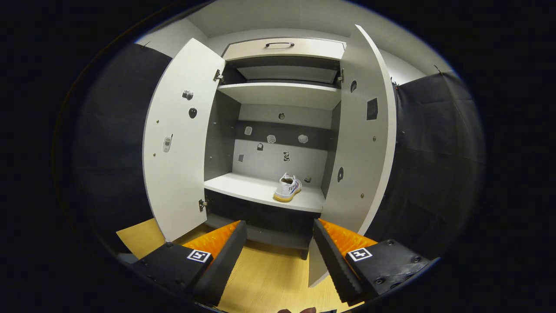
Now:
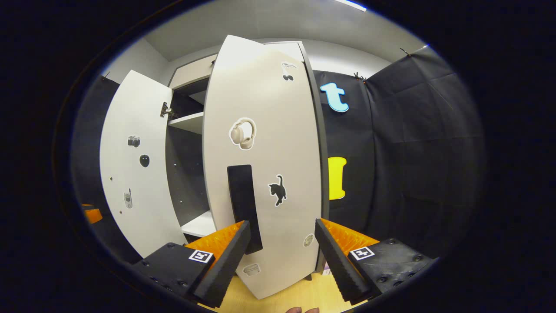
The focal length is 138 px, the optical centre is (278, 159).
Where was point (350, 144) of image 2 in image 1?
hidden
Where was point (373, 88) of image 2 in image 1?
[403, 94]
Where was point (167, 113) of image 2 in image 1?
[218, 78]
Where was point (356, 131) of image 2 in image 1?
hidden
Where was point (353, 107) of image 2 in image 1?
hidden
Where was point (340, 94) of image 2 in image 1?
hidden
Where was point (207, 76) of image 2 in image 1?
[262, 55]
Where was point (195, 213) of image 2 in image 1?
[219, 172]
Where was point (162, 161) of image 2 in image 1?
[207, 117]
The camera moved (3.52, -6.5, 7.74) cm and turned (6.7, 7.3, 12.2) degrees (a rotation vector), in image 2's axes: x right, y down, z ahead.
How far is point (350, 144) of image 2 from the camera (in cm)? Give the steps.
In image 1: hidden, so can't triangulate
Depth ≈ 88.9 cm
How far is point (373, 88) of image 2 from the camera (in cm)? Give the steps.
In image 1: (403, 94)
Lens distortion: too large to triangulate
Depth ≈ 81.6 cm
